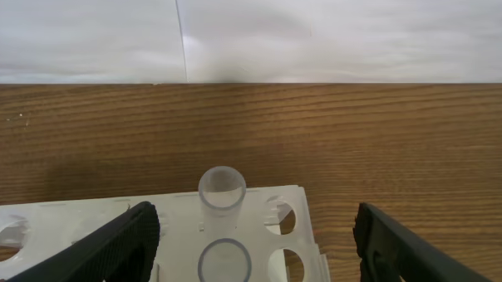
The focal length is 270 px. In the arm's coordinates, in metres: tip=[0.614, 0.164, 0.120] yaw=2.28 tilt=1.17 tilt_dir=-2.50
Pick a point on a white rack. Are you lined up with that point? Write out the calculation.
White rack: pixel (178, 220)
Where the gripper would land if it went straight down: (250, 236)
Gap right in the image ≈ -0.035 m
Gap up in the image ≈ 0.005 m
Image right, in the arm's axes = (cos(yaw), sin(yaw)) = (cos(2.28), sin(2.28)) = (-0.651, 0.759)
Image up, in the arm's axes = (-sin(yaw), cos(yaw)) = (-0.759, -0.651)
Move = gap right · image right + gap up · image up = -0.035 · (-0.651, 0.759) + 0.005 · (-0.759, -0.651) = (0.019, -0.030) m
Goal = tip + move = (0.614, 0.164) + (0.019, -0.030) = (0.633, 0.134) m
Length of the move = √(0.019² + (-0.030)²) = 0.036 m
Lined up (within 0.02 m)? 0.036 ≥ 0.02, so no
